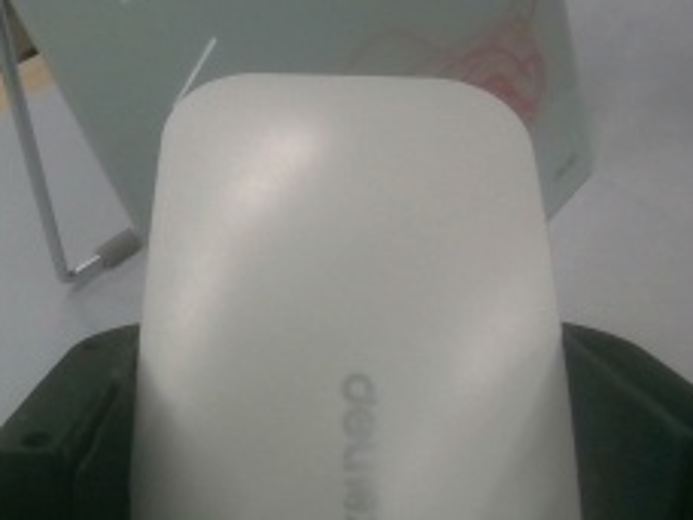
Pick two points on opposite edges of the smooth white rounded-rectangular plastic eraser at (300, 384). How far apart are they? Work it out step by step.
True size ≈ 5.5 cm
Edges: (141, 384), (563, 384)
Size in the image = 563 − 141 = 422 px
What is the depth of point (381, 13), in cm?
20.1
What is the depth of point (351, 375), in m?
0.083
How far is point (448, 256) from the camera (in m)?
0.089
